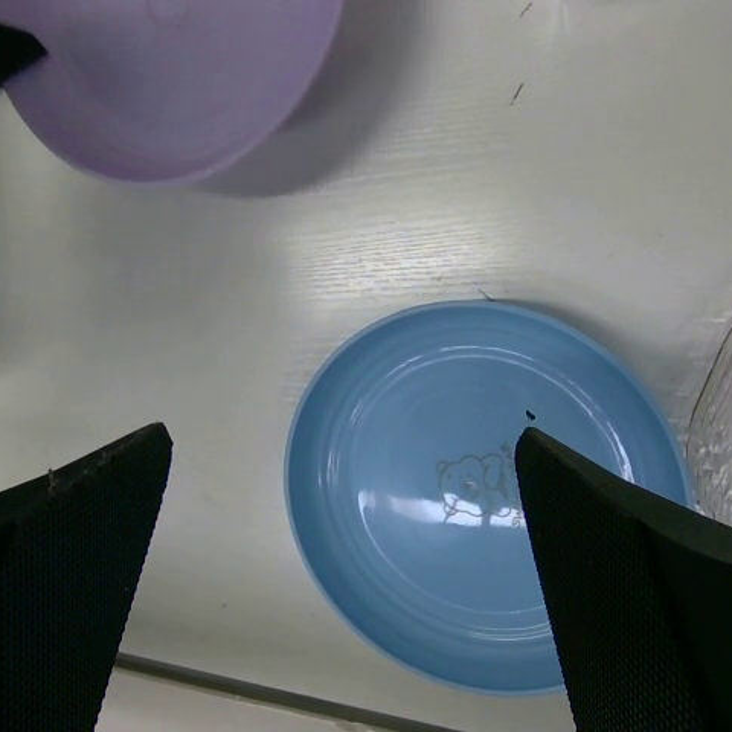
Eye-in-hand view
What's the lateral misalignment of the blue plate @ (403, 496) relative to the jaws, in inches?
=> 1.0 in to the right
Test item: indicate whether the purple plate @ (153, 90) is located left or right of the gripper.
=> left
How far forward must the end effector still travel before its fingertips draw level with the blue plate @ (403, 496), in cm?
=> 7.3 cm
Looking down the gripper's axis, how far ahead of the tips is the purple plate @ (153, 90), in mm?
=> 231 mm
